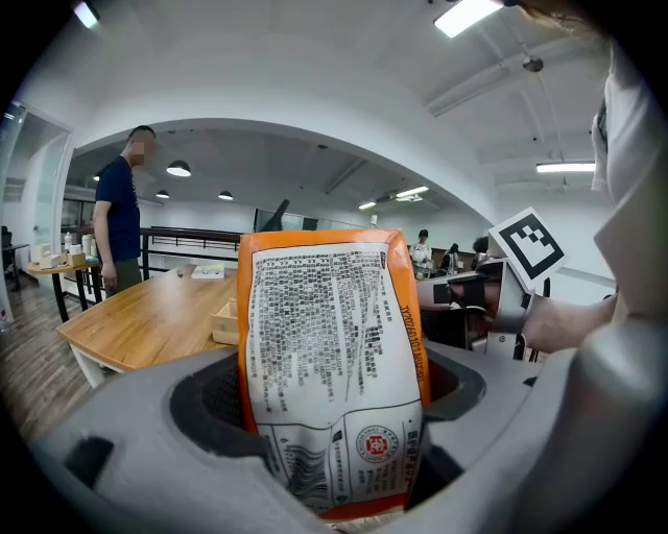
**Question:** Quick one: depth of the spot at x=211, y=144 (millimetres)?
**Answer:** 2998 millimetres

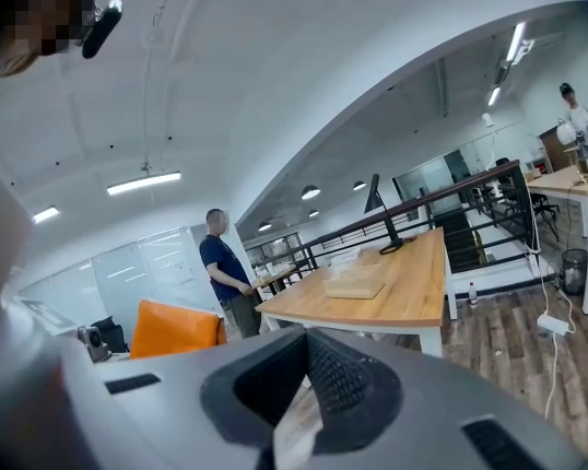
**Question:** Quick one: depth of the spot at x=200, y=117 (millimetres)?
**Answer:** 2390 millimetres

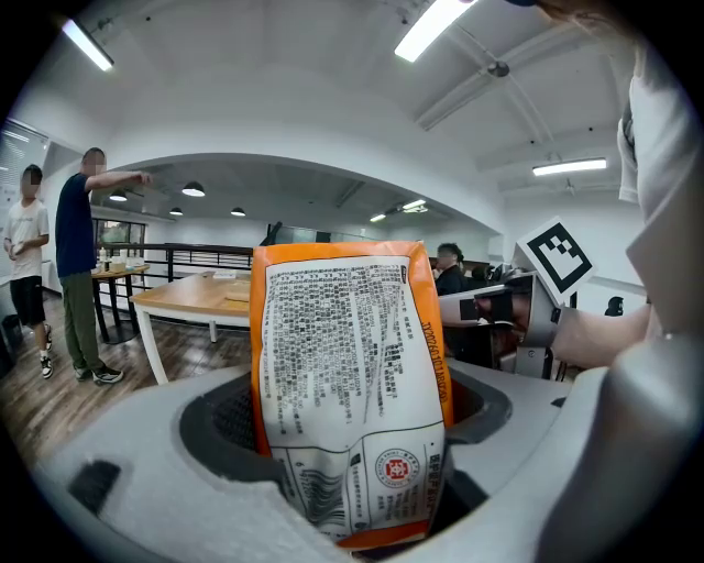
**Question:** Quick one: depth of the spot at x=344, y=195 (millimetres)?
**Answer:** 5911 millimetres

